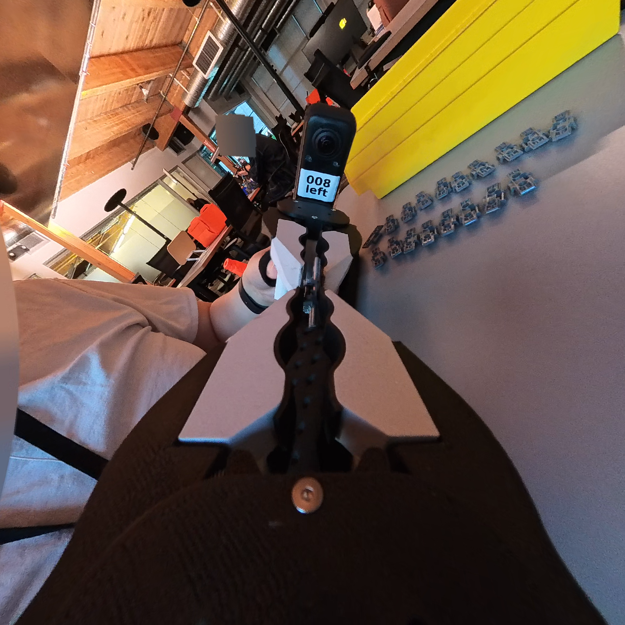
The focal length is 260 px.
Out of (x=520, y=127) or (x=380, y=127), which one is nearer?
(x=520, y=127)

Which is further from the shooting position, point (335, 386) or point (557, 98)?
point (557, 98)

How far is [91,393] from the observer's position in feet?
0.83

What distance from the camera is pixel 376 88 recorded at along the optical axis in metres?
0.46

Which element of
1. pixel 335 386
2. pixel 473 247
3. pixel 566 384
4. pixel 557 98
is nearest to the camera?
pixel 335 386

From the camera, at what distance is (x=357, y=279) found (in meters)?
0.32

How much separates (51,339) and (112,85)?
5.42 m

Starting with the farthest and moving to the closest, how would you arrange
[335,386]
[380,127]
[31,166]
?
1. [31,166]
2. [380,127]
3. [335,386]

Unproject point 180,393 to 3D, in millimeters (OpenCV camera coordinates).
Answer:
(-38, 23, 75)

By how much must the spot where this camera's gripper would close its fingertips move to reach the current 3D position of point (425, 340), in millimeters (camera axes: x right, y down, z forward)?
(88, 35, 47)

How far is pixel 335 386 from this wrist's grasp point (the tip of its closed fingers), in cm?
8.4

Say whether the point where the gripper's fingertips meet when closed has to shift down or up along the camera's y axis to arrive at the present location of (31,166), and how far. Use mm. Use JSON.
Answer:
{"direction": "up", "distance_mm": 1818}

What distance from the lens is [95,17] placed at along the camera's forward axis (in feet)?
8.12

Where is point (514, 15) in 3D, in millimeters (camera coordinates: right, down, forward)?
(191, -280, 247)

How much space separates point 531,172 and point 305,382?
268 mm

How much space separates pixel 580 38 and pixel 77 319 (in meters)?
0.60

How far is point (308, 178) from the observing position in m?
0.26

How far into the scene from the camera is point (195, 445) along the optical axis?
6.3cm

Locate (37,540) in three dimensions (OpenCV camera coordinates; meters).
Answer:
(-0.208, 0.172, 0.198)

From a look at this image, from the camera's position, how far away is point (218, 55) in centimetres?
479.9

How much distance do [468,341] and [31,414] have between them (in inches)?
14.31

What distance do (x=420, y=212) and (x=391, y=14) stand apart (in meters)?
2.58

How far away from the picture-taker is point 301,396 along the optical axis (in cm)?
22.9

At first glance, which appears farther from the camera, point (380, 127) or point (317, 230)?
point (380, 127)

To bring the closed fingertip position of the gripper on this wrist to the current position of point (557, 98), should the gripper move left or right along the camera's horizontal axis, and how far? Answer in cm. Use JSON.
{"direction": "right", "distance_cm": 24.2}

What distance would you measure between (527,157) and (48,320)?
1.665 feet

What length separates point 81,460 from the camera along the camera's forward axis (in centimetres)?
22.3
